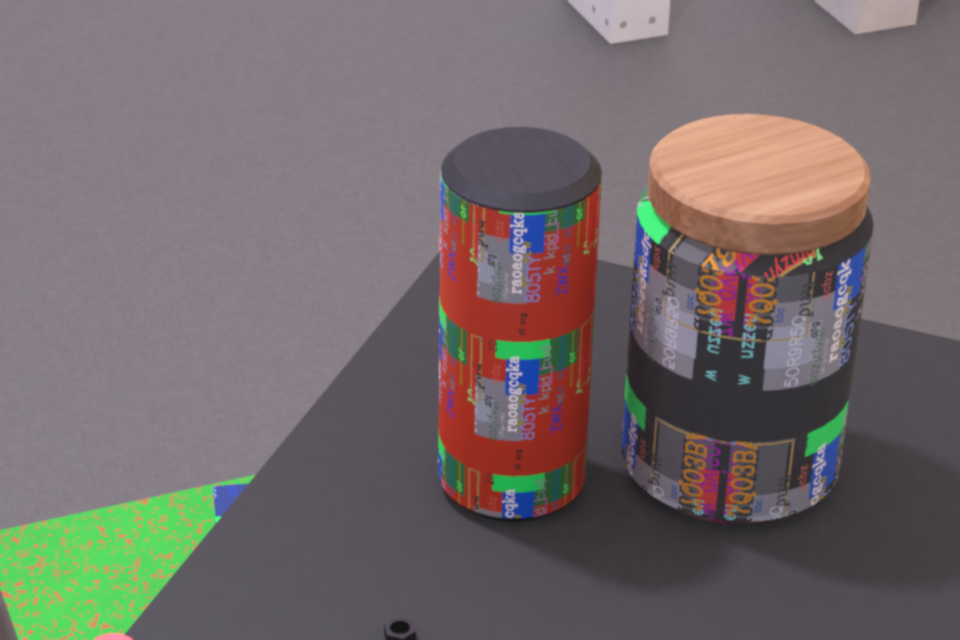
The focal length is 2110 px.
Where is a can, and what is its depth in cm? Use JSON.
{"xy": [516, 320], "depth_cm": 69.7}
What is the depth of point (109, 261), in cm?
269.0
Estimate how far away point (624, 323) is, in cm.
85.7
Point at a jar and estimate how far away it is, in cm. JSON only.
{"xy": [745, 316], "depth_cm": 69.4}
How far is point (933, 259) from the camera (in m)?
2.73
